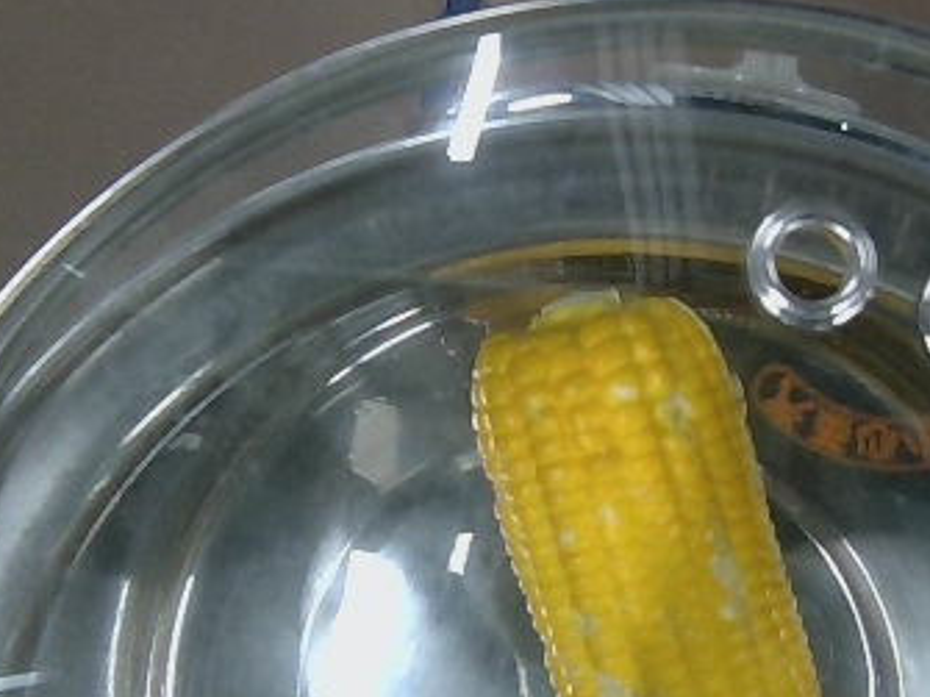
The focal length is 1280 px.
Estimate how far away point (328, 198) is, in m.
0.20
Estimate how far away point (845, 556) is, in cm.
28.1
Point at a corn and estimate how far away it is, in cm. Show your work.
Position in the image: (617, 448)
Edges: (516, 576), (763, 510)
Span in pixels = sqrt((763 - 516)^2 + (576 - 510)^2) = 256 px
True span ≈ 4.8 cm
Distance = focal length * true span / span in pixels = 1280 * 4.8 / 256 = 24.0 cm
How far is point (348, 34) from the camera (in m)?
0.31
